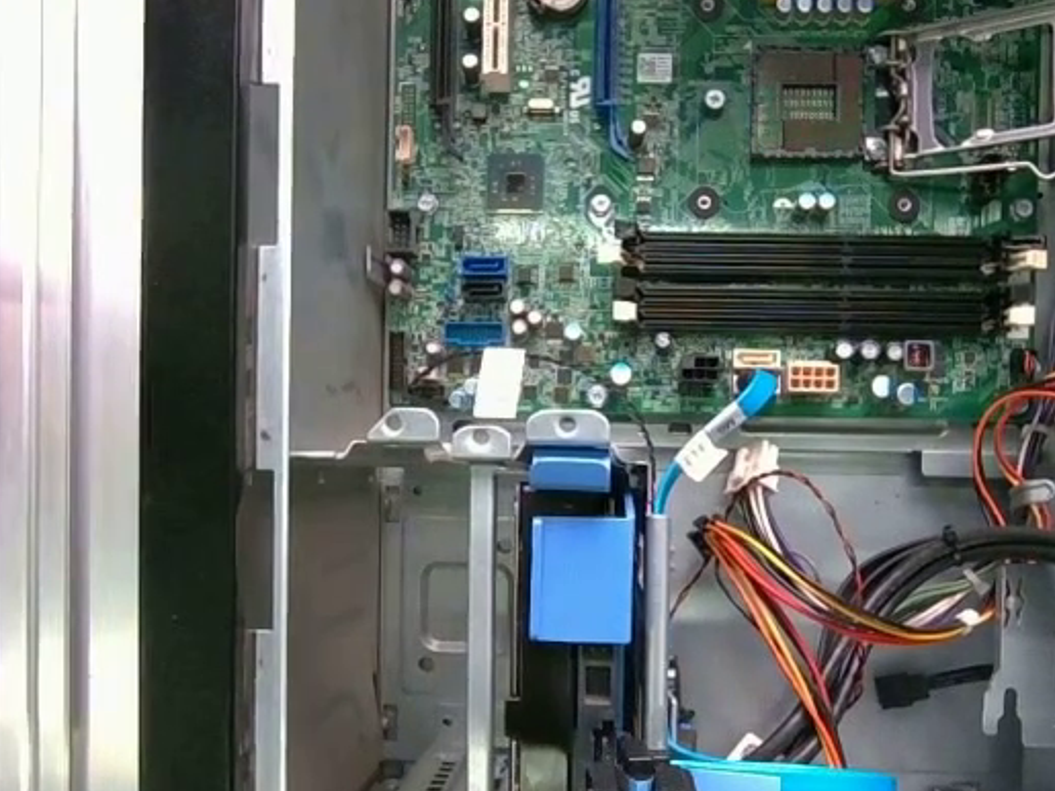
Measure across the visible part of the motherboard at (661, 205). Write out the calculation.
Actual span ≈ 24.6 cm
Endpoints: (390, 205), (1037, 205)
Span in the image = 1037 − 390 = 647 px
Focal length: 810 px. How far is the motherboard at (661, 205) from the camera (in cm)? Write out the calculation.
Distance from the camera = focal length × actual span ÷ span in the image = 810 × 24.6 ÷ 647 = 30.8 cm
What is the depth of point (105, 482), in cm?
33.4
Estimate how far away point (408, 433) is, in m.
0.169
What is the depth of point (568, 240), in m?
0.309
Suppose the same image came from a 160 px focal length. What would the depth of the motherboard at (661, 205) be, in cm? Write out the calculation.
Distance from the camera = focal length × actual span ÷ span in the image = 160 × 24.6 ÷ 647 = 6.1 cm
